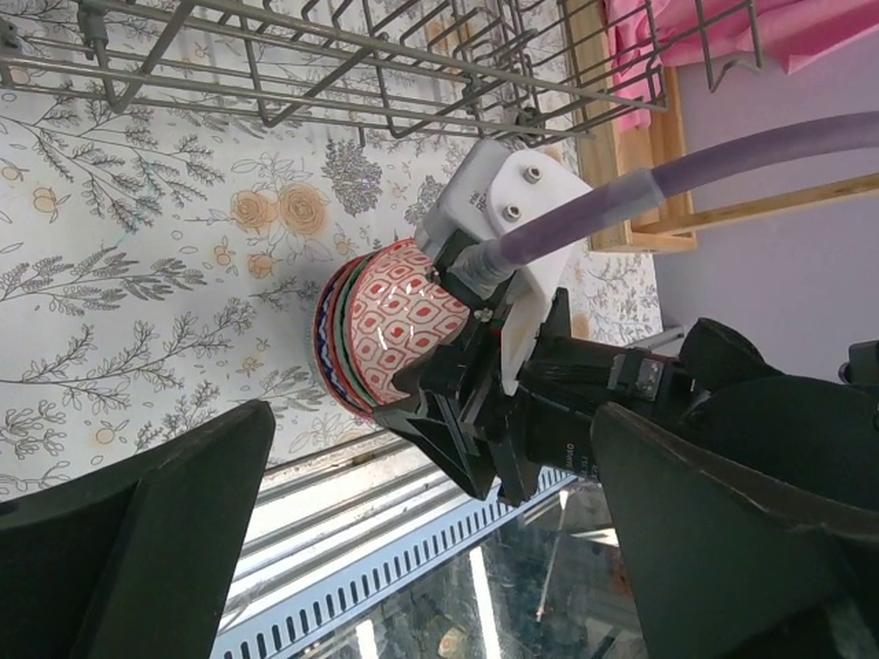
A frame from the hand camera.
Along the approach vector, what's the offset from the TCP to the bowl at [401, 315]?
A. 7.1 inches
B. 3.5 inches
A
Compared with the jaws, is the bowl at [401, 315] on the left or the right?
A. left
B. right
A
